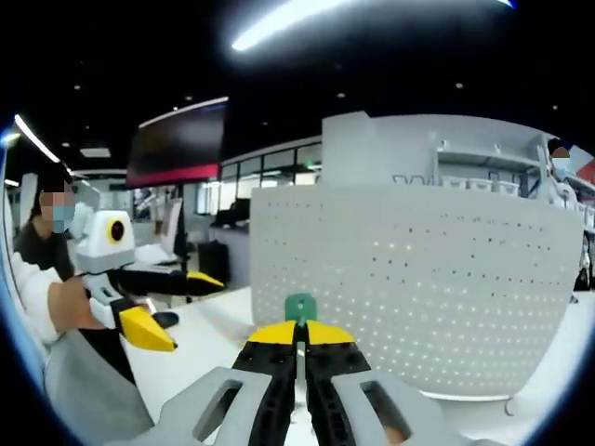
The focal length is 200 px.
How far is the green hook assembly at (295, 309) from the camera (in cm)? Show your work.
Real size: about 2.4 cm
Edge pixels: (284, 309), (316, 309)
Size in pixels = 316 - 284 = 32 px
Depth = focal length * real size / size in pixels = 200 * 2.4 / 32 = 15.0 cm
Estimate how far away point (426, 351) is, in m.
0.23
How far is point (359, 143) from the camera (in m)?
2.65
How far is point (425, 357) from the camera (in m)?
0.23
